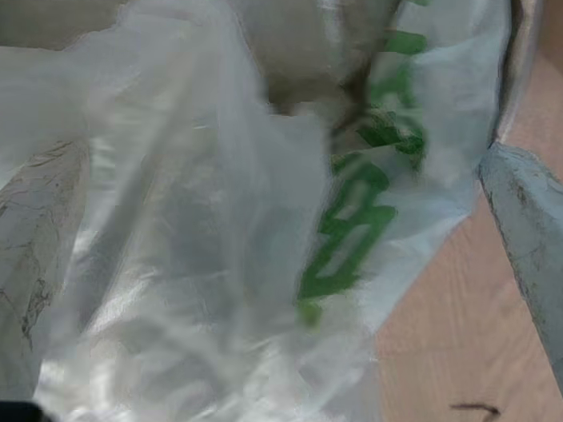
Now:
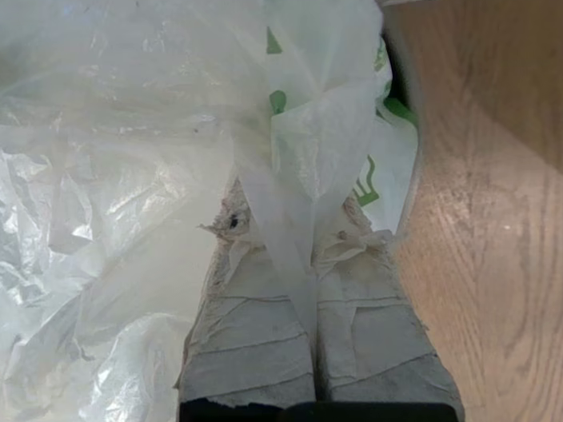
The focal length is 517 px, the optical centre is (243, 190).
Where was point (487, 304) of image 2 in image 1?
[481, 242]
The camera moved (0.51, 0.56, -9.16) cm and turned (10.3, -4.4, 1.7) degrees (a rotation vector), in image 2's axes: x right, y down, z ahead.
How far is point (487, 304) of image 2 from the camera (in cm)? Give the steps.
Match in image 1: (481, 242)
Lens distortion: small
With the camera's turn undone = (481, 242) rotated by (-10.3, 4.4, -1.7) degrees = (544, 334)
Parallax in x = 544 - 487 = 57 px
Pixels from centre = 544 - 243 = 301 px
Depth = (focal length * move right - pixels from centre * move ahead) / parallax = (517 * 0.51 - 301 * (-9.16)) / 57 = (263.67 - (-2757.16)) / 57 = 3020.83 / 57 = 53.0 cm
